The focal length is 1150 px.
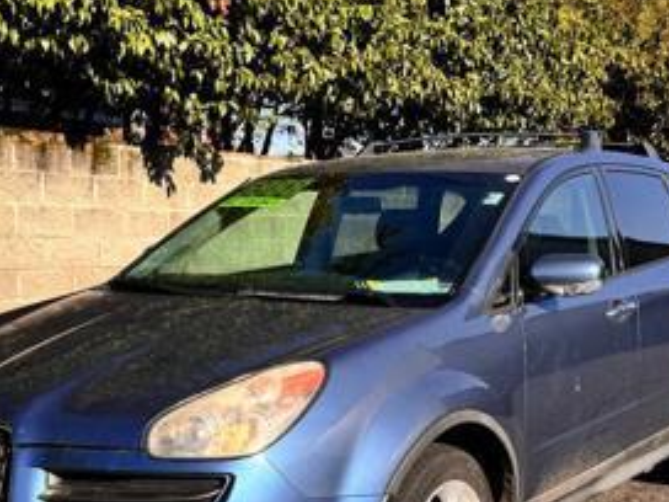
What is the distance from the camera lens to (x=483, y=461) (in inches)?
150

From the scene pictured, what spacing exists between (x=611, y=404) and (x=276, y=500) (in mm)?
1988

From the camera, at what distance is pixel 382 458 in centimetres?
321

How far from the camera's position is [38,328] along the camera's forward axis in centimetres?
399

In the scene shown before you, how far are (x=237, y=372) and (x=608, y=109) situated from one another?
11.4m

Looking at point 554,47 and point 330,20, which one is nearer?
point 330,20

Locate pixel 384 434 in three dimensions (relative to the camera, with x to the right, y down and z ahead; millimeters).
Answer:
(144, 523, 3244)

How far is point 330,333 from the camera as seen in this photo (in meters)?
3.48

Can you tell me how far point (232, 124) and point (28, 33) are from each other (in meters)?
2.50

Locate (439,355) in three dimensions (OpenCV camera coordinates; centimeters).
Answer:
(32, 32, 354)

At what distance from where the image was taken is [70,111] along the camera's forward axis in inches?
370

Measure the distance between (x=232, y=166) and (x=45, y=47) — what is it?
2.90 metres

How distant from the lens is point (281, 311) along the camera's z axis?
12.4 feet

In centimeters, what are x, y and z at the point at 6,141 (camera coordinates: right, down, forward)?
(-237, -78, 856)

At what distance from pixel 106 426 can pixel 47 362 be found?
1.70 feet

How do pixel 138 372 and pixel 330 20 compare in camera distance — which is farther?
pixel 330 20

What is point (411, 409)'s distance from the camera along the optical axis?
335 cm

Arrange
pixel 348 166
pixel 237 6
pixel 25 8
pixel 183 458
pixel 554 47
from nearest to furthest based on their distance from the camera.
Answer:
pixel 183 458
pixel 348 166
pixel 25 8
pixel 237 6
pixel 554 47

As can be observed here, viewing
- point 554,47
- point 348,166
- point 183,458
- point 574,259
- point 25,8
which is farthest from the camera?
point 554,47

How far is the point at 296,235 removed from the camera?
181 inches

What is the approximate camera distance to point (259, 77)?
911 centimetres

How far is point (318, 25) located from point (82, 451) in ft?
21.0

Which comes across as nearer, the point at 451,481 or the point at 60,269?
the point at 451,481
